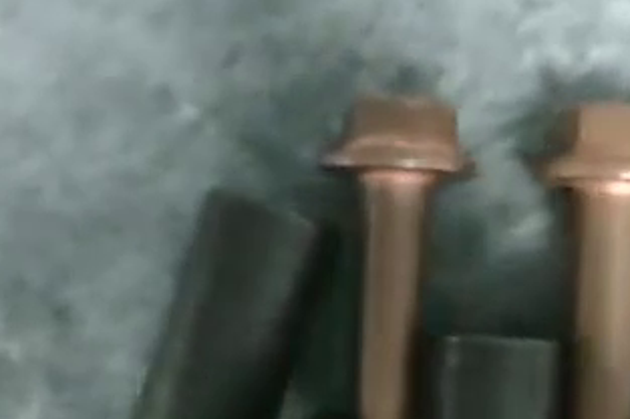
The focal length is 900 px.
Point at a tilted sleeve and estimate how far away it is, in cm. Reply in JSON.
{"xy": [228, 327], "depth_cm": 11.2}
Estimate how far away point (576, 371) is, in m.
0.113
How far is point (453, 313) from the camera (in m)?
0.121
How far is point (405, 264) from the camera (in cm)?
11.4
